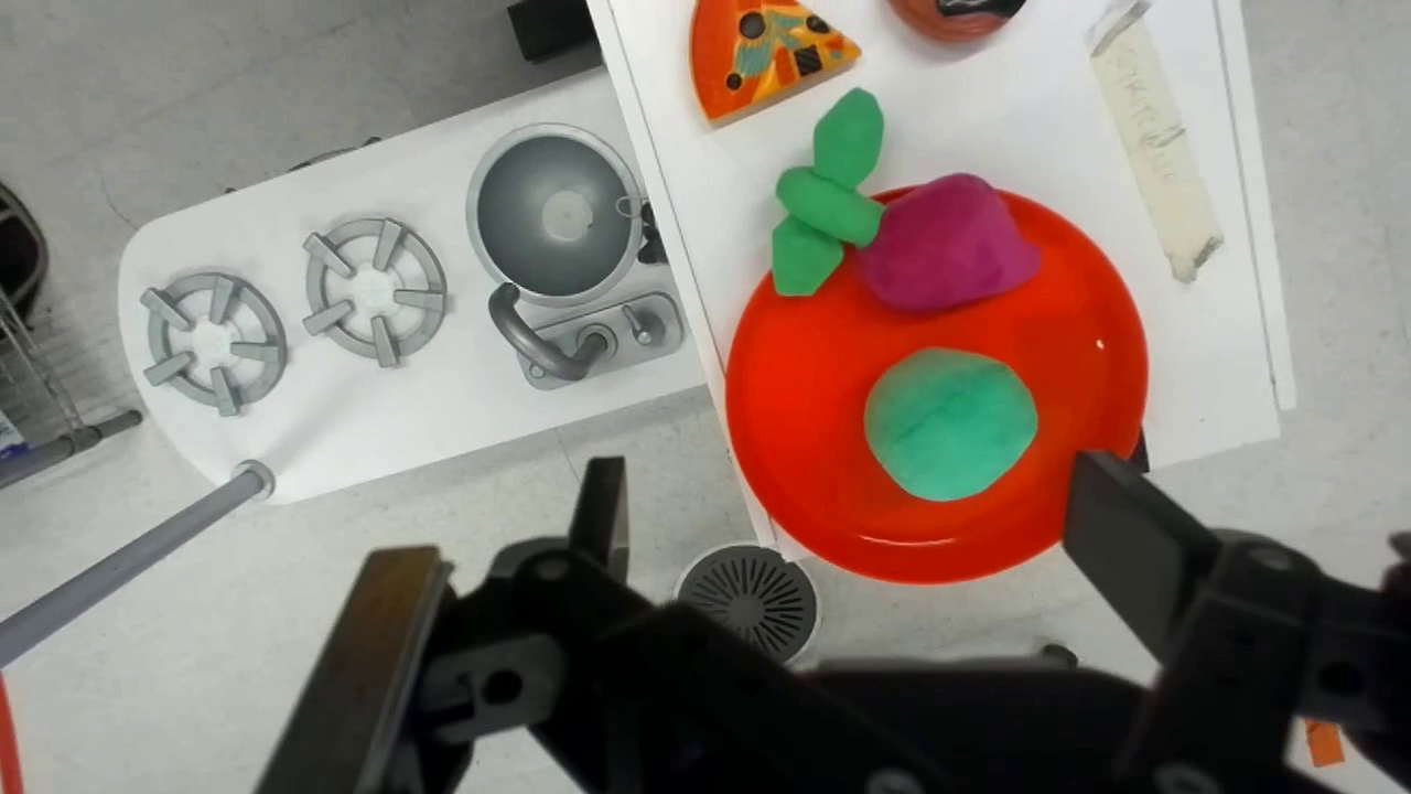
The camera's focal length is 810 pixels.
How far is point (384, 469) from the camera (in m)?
0.82
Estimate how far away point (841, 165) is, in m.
0.32
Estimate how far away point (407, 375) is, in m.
0.79
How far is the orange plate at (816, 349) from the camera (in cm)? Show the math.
Physical size ≈ 18.3 cm
Edge pixels: (744, 472), (1142, 333)
Size in pixels = √((1142 - 744)² + (472 - 333)²) = 422 px
Depth = focal length · physical size / size in pixels = 810 · 18.3 / 422 = 35.1 cm
